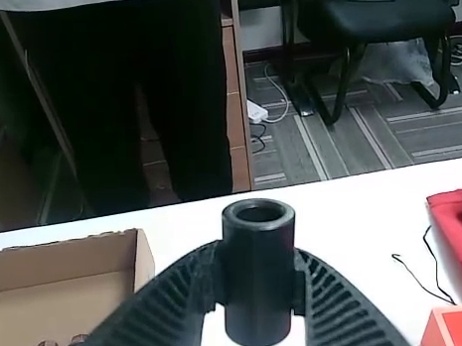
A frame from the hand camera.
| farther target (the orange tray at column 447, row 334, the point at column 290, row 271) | the orange tray at column 447, row 334 |
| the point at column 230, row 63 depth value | 113.8 centimetres |
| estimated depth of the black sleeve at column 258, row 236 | 12.5 centimetres |
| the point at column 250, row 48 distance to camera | 189.2 centimetres |
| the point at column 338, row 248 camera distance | 40.9 centimetres |
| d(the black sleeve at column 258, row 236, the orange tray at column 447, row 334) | 22.7 centimetres |
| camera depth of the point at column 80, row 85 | 85.5 centimetres |
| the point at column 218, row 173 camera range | 104.9 centimetres |
